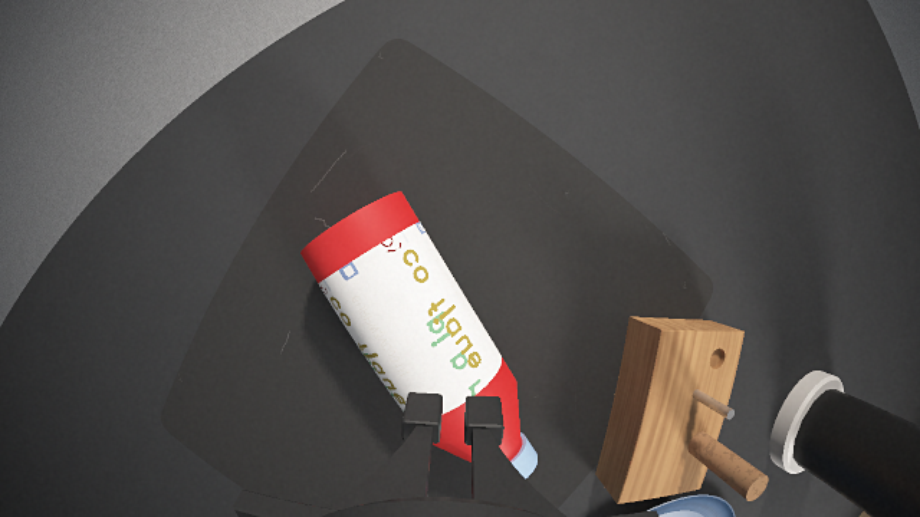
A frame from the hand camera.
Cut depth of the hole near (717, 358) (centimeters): 0.4
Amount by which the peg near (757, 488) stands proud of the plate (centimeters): 5.4
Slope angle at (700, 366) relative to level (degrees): 0
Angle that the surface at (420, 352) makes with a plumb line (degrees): 90
